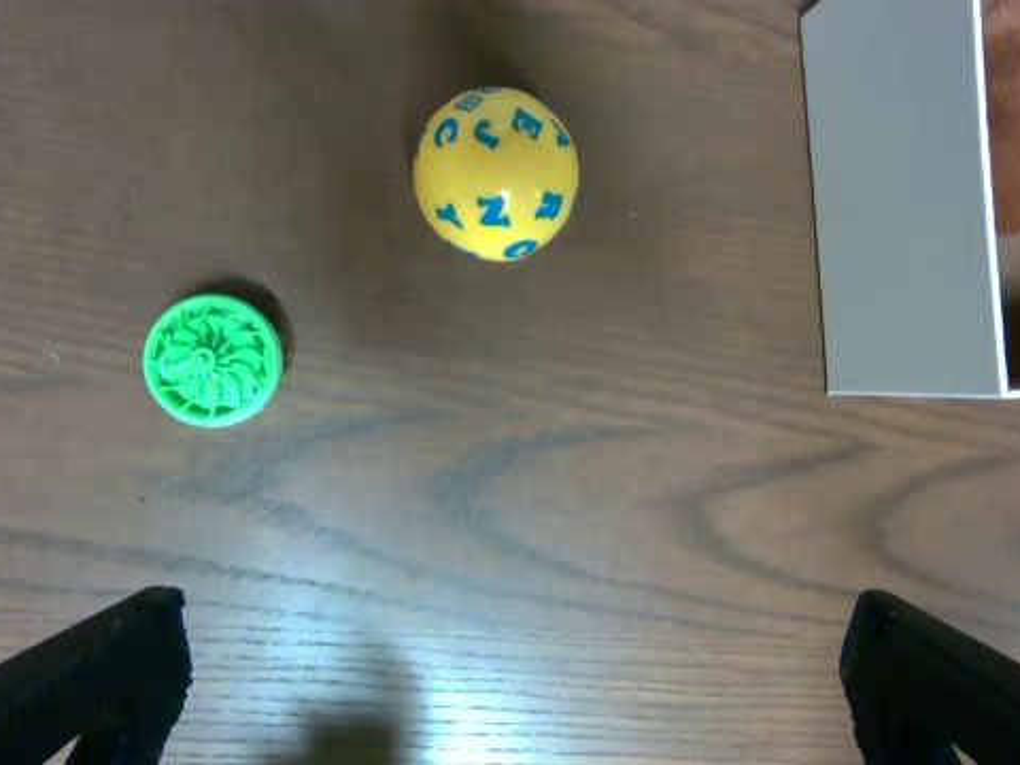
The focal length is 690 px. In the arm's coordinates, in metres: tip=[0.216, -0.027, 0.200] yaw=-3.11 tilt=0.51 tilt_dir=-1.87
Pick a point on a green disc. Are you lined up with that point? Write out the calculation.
Green disc: pixel (211, 351)
Where the gripper would land: (416, 473)
Offset right in the picture ≈ -0.080 m
Offset up in the picture ≈ 0.051 m
Picture right, in the arm's axes = (cos(yaw), sin(yaw)) = (cos(-3.11), sin(-3.11)) = (-1.000, -0.032)
Picture up, in the arm's axes = (-sin(yaw), cos(yaw)) = (0.032, -1.000)
Move = offset right · picture right + offset up · picture up = -0.080 · (-1.000, -0.032) + 0.051 · (0.032, -1.000) = (0.082, -0.048) m
Goal = tip + move = (0.216, -0.027) + (0.082, -0.048) = (0.298, -0.075) m
Distance to move = √(0.082² + (-0.048)²) = 0.095 m
Lined up (within 0.02 m)? 0.095 ≥ 0.02, so no
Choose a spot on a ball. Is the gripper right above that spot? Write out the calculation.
Ball: pixel (494, 168)
Where the gripper would land: (416, 473)
Offset right in the picture ≈ 0.023 m
Offset up in the picture ≈ 0.114 m
Picture right, in the arm's axes = (cos(yaw), sin(yaw)) = (cos(-3.11), sin(-3.11)) = (-1.000, -0.032)
Picture up, in the arm's axes = (-sin(yaw), cos(yaw)) = (0.032, -1.000)
Move = offset right · picture right + offset up · picture up = 0.023 · (-1.000, -0.032) + 0.114 · (0.032, -1.000) = (-0.019, -0.115) m
Goal = tip + move = (0.216, -0.027) + (-0.019, -0.115) = (0.197, -0.142) m
Distance to move = √((-0.019)² + (-0.115)²) = 0.117 m
Lined up (within 0.02 m)? 0.117 ≥ 0.02, so no
